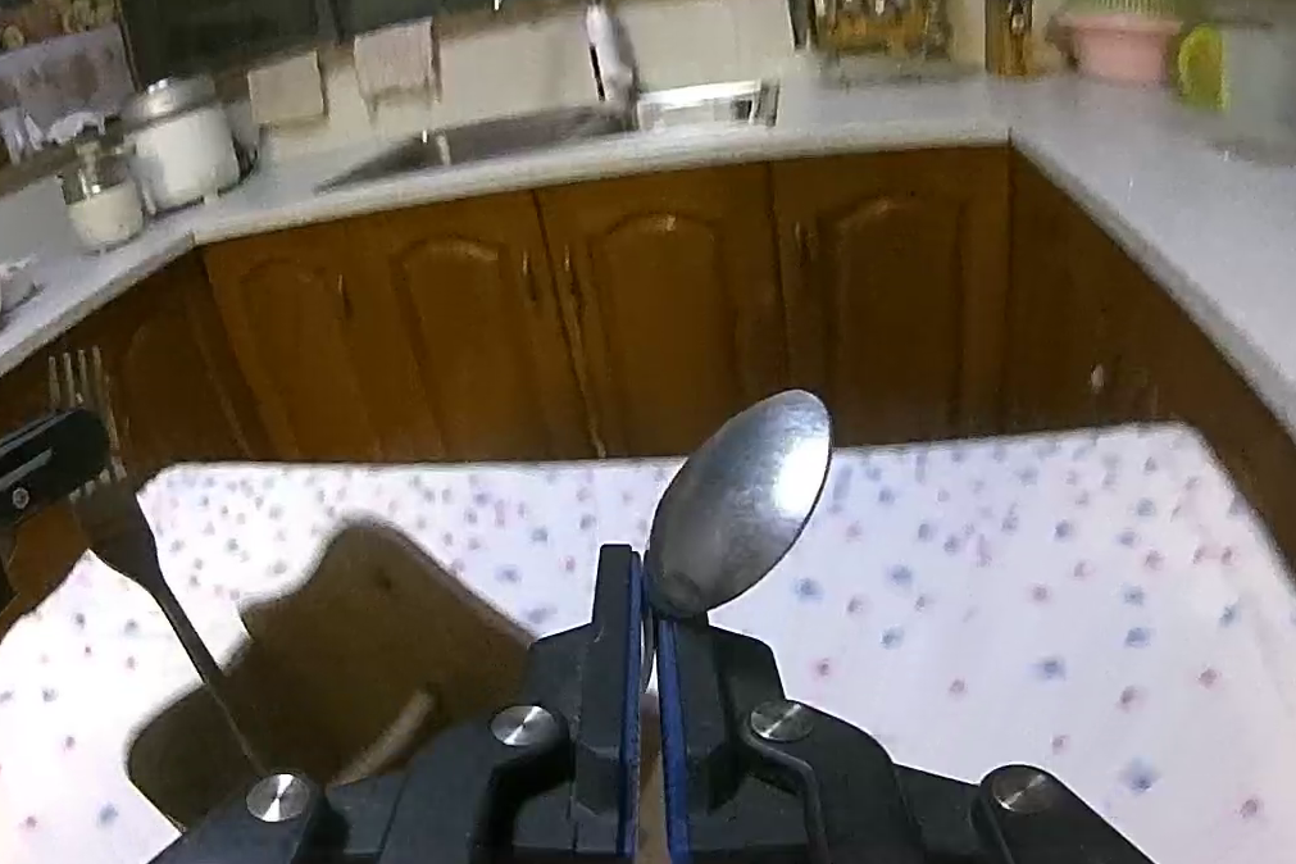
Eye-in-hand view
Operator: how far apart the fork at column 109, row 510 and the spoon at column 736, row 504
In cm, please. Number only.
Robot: 16.1
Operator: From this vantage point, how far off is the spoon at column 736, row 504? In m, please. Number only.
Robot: 0.105
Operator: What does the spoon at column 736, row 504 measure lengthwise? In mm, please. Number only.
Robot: 35
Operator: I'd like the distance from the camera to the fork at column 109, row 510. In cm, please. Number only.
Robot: 16.7
